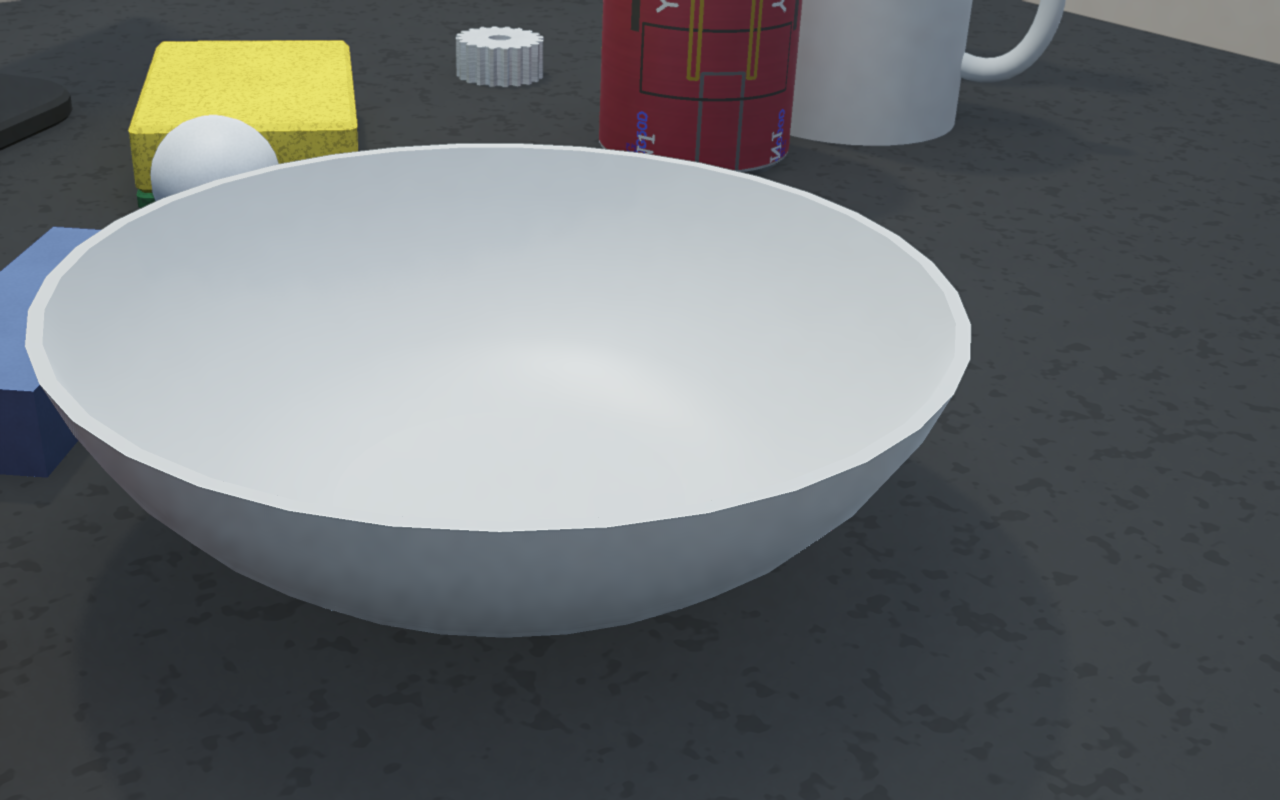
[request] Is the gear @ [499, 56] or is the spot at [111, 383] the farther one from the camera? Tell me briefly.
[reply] Probably the gear @ [499, 56].
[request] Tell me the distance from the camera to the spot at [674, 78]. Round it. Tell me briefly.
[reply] Close to 21 inches.
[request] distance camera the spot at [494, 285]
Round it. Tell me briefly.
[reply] The spot at [494, 285] sits about 15 inches away.
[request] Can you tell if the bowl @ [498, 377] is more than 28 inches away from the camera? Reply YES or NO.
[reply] NO.
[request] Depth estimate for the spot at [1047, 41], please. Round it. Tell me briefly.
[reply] Roughly 23 inches.
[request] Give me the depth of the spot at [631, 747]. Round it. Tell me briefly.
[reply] About 10 inches from the camera.
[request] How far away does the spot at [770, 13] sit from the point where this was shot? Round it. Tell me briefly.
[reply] Depth: 20 inches.
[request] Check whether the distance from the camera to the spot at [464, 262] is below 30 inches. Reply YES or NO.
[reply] YES.
